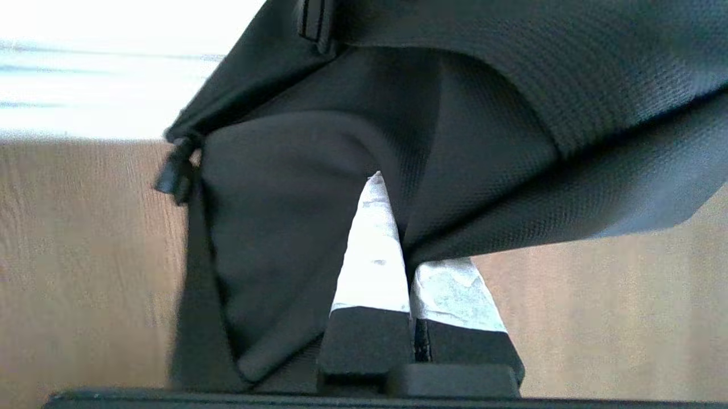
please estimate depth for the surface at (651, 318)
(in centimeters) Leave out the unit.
87.1
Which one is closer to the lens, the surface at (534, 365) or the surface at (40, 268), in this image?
surface at (40, 268)
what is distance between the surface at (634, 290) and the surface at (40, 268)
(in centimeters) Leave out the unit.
113.3
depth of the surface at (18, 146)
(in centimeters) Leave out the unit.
42.1
